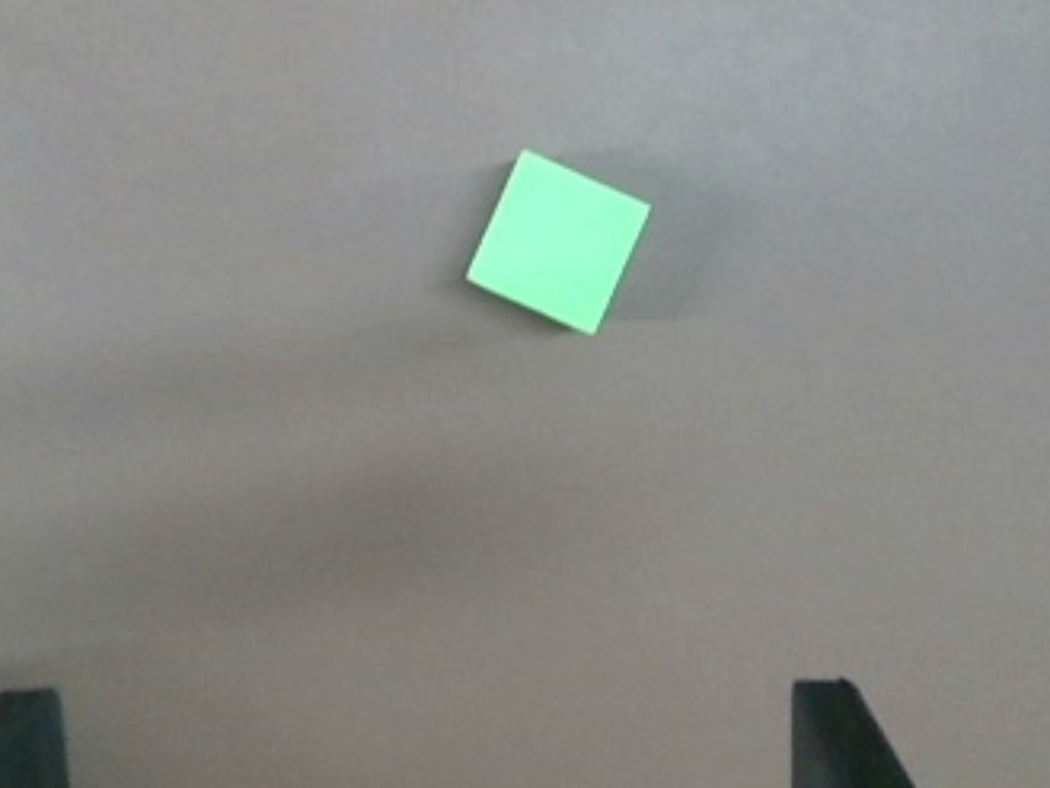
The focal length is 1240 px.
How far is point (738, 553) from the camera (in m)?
0.591
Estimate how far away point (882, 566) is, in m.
0.588
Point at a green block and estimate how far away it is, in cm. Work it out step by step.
Position in the image: (560, 237)
Edge pixels: (530, 306), (587, 178)
Size in pixels = √((587 − 530)² + (306 − 178)²) = 140 px
True size ≈ 6.0 cm
Depth = focal length × true size ÷ size in pixels = 1240 × 6.0 ÷ 140 = 53.1 cm
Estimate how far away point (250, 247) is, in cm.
59.1
